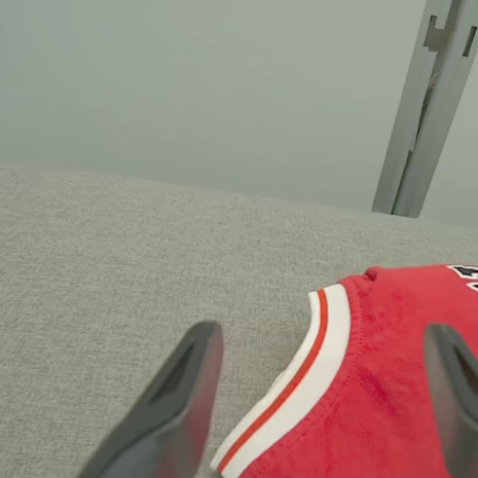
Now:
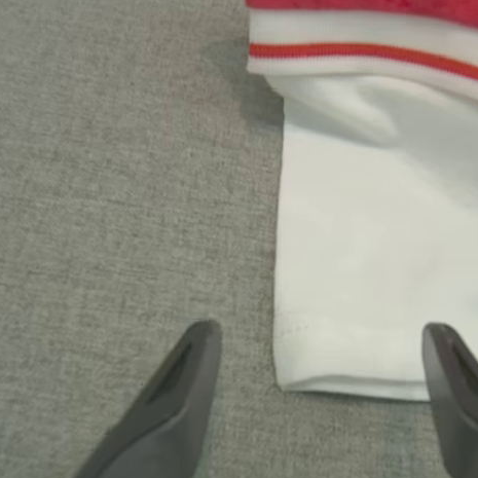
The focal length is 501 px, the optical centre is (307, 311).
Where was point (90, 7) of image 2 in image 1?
[117, 336]
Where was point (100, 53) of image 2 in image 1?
[125, 372]
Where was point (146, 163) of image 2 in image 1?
hidden
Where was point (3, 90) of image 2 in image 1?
[57, 412]
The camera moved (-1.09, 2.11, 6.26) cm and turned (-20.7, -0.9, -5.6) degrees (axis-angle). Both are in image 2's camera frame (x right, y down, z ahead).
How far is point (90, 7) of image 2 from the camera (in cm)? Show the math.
In image 1: (117, 336)
Lens distortion: too large to triangulate
Depth by eye ≈ 16.9 cm
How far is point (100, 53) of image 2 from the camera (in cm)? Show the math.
In image 1: (125, 372)
Lens distortion: small
Corrected for the turn = (125, 372) rotated by (20.7, 0.9, 5.6) degrees = (133, 170)
Shift in y = 170 - 53 = 117 px
Pixels from centre = 170 - 311 = -141 px
Depth = (focal length × move down - pixels from centre × move ahead) / shift = (501 × 2.11 - (-141) × 6.26) / 117 = (1057.11 - (-882.66)) / 117 = 1939.77 / 117 = 16.6 cm
